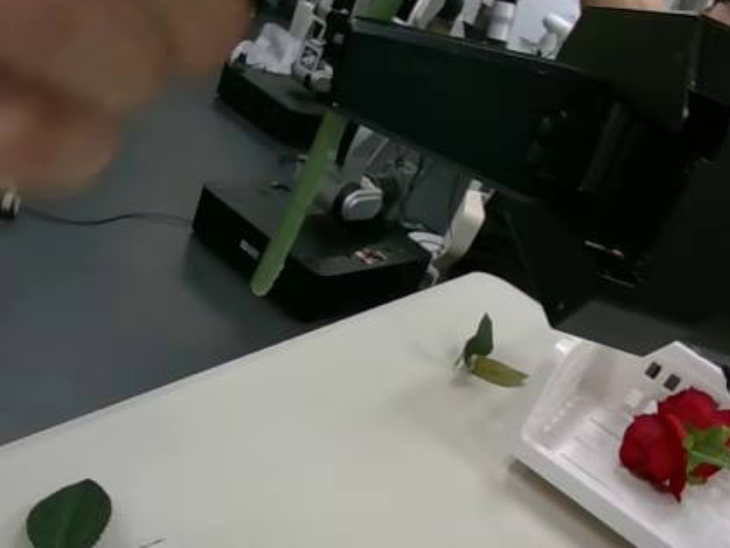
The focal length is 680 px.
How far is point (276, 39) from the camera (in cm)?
471.1
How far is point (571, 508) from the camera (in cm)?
63.1
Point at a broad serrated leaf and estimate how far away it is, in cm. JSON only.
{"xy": [61, 528], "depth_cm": 38.0}
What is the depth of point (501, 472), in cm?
63.4
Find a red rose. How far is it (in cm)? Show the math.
Position in the image: (658, 450)
Edges: (627, 430), (686, 464)
Size in pixels = sqrt((686 - 627)^2 + (464 - 430)^2) = 68 px
True size: about 6.4 cm
Distance = focal length * true size / size in pixels = 680 * 6.4 / 68 = 64.0 cm
